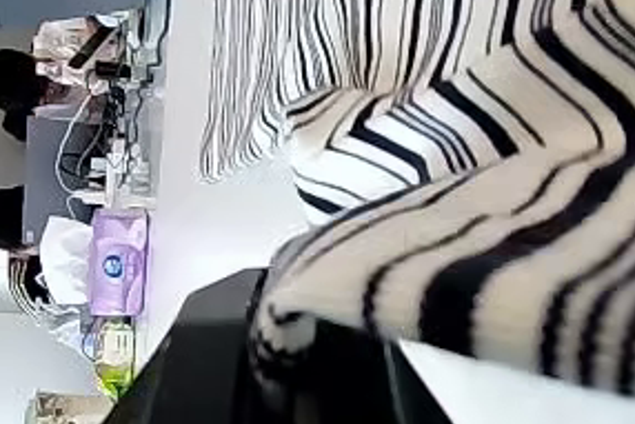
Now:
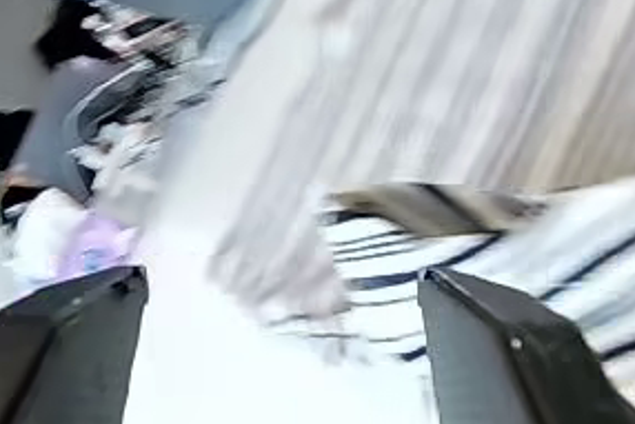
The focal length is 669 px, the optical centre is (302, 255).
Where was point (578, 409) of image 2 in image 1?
on the gripper
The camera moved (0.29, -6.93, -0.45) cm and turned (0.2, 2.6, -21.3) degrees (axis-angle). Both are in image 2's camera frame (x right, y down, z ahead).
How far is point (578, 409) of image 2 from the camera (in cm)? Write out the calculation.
Same point in image 1: it moves with the camera, so can't triangulate
Estimated depth ≈ 6.3 cm
